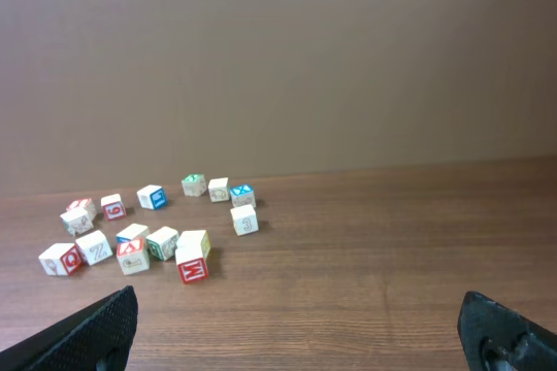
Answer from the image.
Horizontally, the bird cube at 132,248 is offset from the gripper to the left.
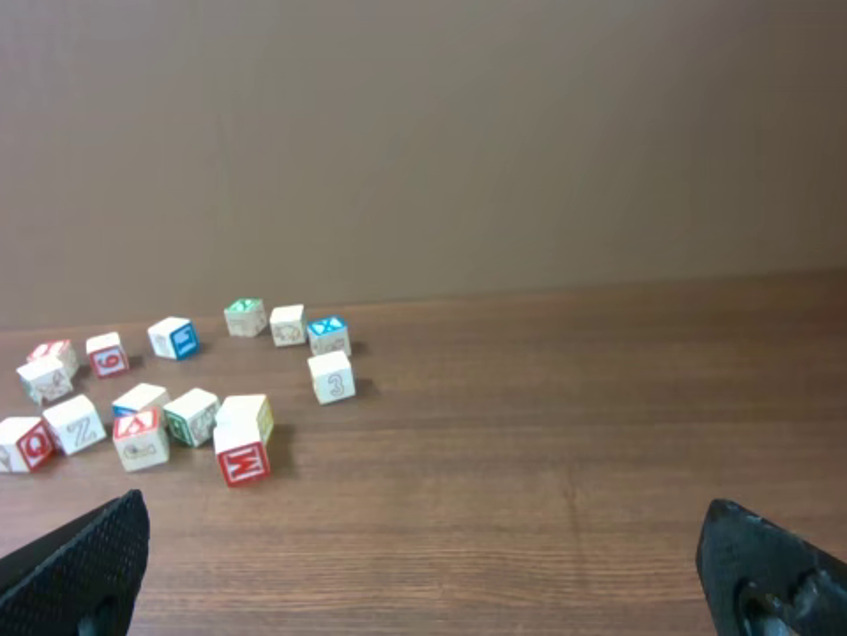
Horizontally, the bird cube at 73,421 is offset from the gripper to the left.
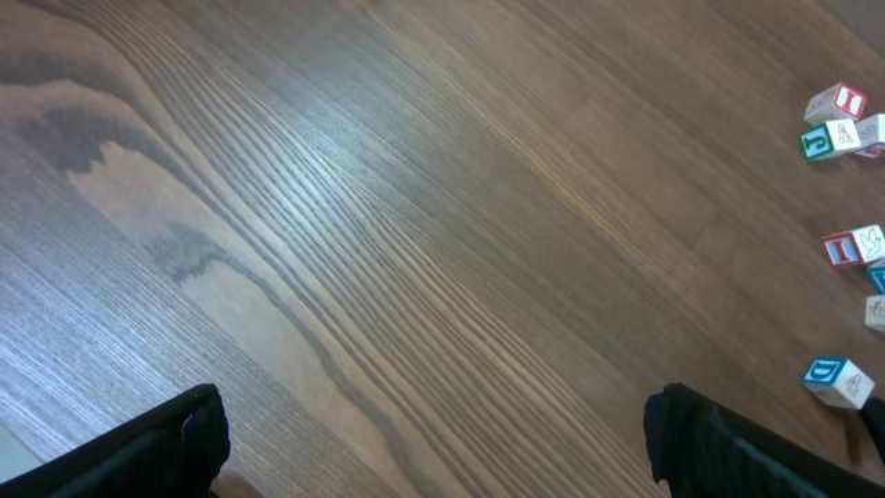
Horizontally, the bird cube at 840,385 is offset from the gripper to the right.
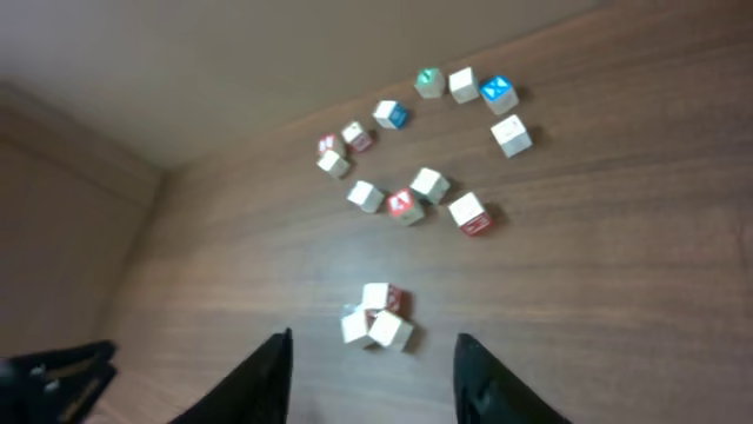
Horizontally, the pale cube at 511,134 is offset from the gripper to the right.
